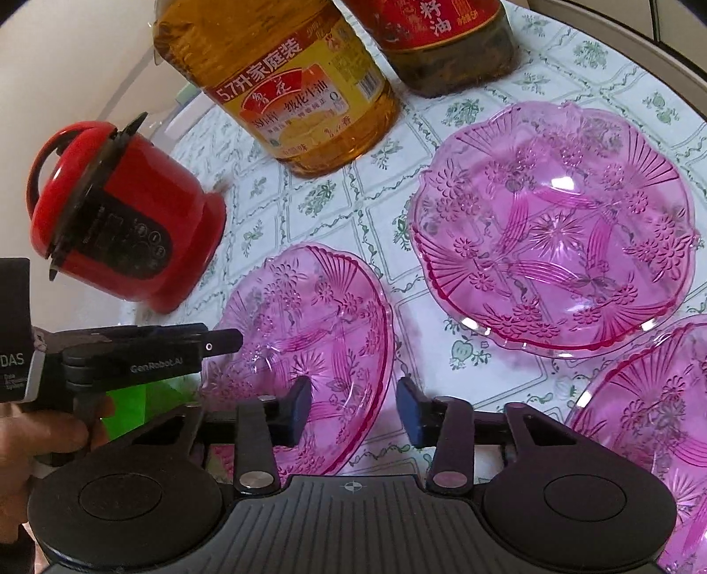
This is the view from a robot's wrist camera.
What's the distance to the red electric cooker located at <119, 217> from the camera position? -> 292 mm from the camera.
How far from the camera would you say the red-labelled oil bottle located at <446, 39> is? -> It's about 229 mm away.
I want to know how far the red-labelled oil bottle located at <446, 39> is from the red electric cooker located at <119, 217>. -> 387 mm
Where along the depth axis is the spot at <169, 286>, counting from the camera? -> Close to 385 mm.
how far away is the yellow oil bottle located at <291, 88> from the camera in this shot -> Somewhere near 252 mm.
